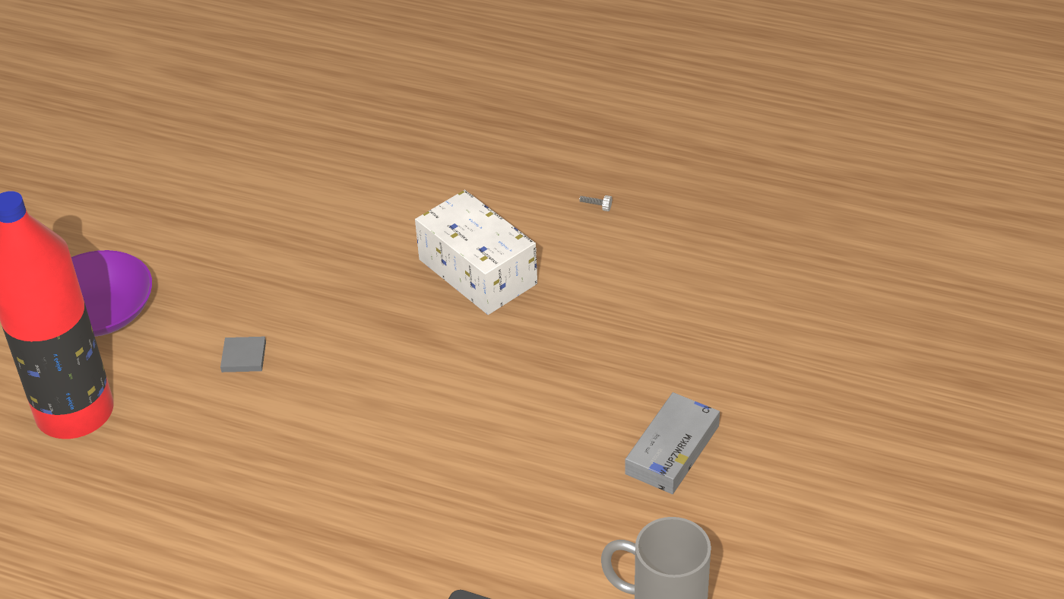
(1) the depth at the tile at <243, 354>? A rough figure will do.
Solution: 2.0m.
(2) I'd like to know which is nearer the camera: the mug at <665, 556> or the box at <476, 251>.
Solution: The mug.
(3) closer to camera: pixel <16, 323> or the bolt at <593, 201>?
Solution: Pixel <16, 323>.
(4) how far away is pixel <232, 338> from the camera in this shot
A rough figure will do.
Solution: 2.0m.
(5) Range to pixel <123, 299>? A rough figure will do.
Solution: 2.1m.
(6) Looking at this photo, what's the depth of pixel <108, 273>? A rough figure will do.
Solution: 2.1m.
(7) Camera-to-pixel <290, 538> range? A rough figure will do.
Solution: 1.8m.
